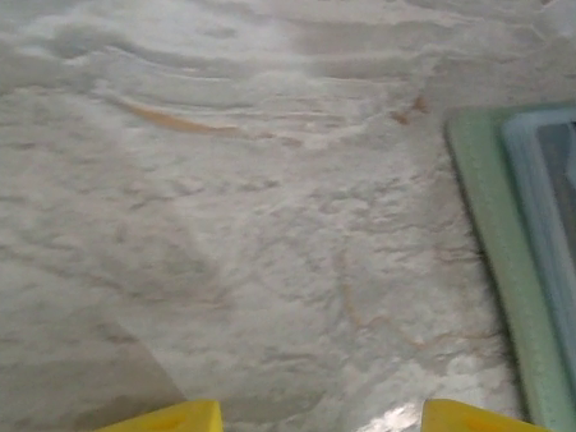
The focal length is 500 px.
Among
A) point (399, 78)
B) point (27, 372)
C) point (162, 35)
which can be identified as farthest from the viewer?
point (399, 78)

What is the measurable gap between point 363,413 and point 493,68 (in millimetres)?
102

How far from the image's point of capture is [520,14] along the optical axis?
0.151m

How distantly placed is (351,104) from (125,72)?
0.168 ft

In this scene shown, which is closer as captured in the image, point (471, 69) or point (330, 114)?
point (330, 114)

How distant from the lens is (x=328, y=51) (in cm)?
12.1

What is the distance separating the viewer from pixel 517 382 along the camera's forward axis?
0.410ft

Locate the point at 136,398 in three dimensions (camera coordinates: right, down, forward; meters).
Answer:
(-0.028, 0.033, 0.091)

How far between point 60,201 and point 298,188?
47 millimetres

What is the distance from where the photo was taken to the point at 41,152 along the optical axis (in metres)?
0.093

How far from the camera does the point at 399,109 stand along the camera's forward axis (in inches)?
4.98

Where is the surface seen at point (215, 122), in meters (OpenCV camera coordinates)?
(-0.015, -0.020, 0.107)

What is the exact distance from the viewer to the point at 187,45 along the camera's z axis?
0.108 metres

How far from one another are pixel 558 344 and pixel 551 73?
8.3 centimetres

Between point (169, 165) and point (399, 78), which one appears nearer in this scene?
point (169, 165)

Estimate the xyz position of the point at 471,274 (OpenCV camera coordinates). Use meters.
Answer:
(0.047, 0.015, 0.126)

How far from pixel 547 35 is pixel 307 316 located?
4.71 inches

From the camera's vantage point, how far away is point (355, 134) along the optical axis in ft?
0.394

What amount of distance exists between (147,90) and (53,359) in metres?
0.054

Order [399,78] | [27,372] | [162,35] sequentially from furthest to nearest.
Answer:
[399,78] > [162,35] > [27,372]

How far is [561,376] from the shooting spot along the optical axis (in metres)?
0.124

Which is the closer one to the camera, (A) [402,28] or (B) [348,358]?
(B) [348,358]

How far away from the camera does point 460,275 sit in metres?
0.124
